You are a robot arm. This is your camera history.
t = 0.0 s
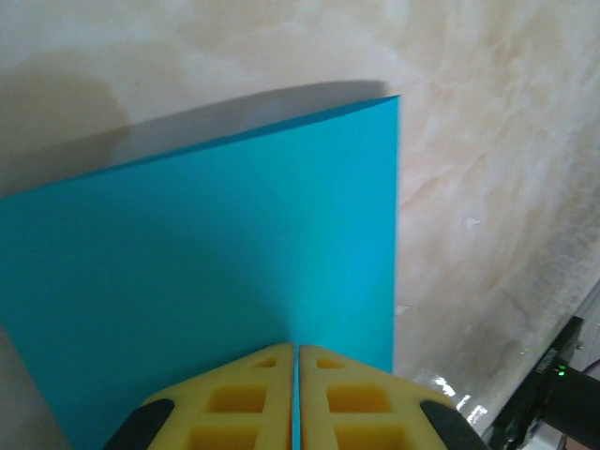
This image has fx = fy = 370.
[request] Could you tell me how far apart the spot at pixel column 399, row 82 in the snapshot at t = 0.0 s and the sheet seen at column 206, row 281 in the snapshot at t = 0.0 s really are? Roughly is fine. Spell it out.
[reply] eight centimetres
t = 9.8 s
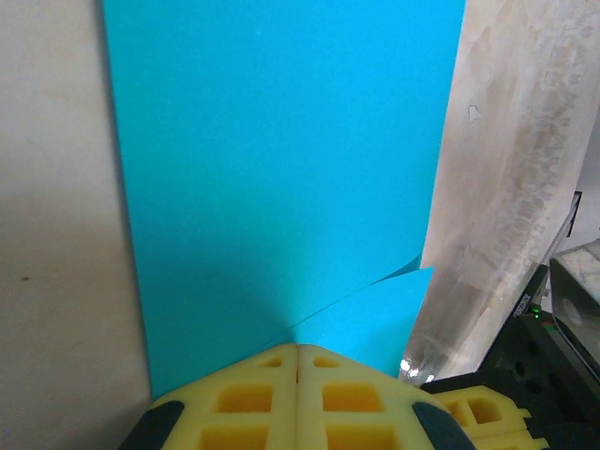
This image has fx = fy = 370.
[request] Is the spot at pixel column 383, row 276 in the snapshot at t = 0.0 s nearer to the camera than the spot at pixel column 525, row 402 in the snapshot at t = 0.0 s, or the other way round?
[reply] the spot at pixel column 383, row 276 in the snapshot at t = 0.0 s
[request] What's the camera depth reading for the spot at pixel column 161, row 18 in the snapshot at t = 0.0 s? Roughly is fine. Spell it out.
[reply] six centimetres
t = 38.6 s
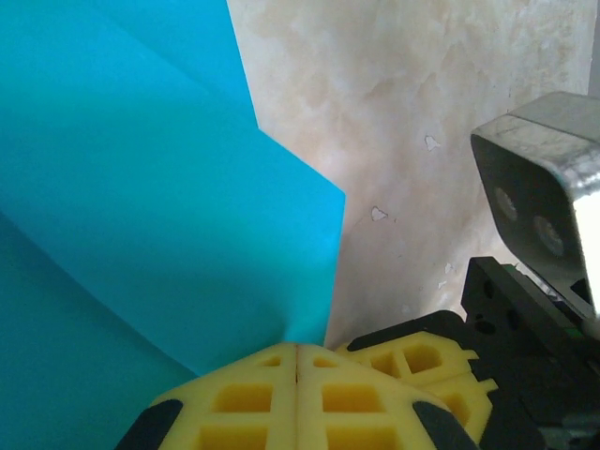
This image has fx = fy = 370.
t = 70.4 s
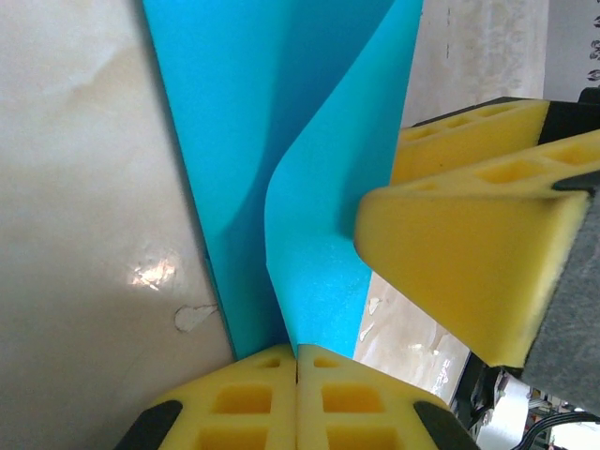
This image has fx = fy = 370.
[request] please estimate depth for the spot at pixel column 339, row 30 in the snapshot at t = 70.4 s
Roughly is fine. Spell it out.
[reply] eight centimetres
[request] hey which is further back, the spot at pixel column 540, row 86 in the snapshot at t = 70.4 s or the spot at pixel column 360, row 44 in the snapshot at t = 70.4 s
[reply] the spot at pixel column 540, row 86 in the snapshot at t = 70.4 s
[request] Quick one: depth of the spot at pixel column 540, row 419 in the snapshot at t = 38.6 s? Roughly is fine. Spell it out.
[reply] eight centimetres
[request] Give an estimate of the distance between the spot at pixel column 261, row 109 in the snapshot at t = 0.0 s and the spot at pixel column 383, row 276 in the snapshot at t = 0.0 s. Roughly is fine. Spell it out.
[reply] seven centimetres
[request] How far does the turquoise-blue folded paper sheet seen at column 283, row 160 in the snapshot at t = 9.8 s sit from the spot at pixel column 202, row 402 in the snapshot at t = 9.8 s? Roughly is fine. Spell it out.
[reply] five centimetres
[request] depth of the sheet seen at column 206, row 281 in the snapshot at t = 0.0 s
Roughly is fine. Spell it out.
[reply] eight centimetres
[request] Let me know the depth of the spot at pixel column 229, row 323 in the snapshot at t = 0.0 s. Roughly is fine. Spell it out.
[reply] eight centimetres
